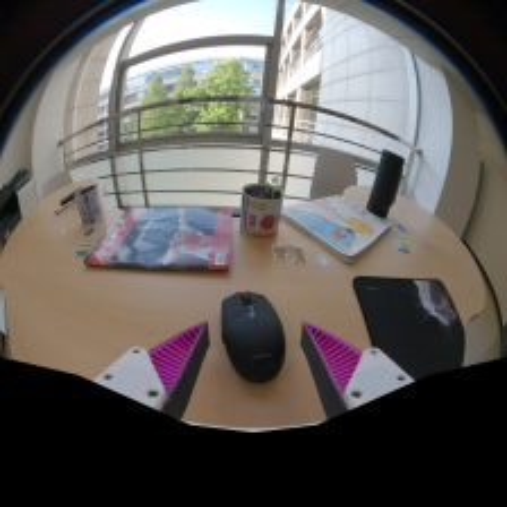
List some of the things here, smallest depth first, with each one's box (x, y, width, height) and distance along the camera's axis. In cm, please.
1. black computer mouse: [222, 292, 63, 91], 17.9 cm
2. pen cup: [240, 183, 43, 59], 31.3 cm
3. sticker: [317, 254, 13, 13], 32.9 cm
4. sticker: [272, 244, 34, 21], 33.6 cm
5. magazine: [84, 206, 149, 63], 34.2 cm
6. sticker: [403, 238, 13, 13], 41.8 cm
7. magazine: [283, 195, 109, 68], 42.5 cm
8. black cylindrical speaker: [367, 149, 38, 68], 48.4 cm
9. white chair: [310, 147, 48, 52], 114.2 cm

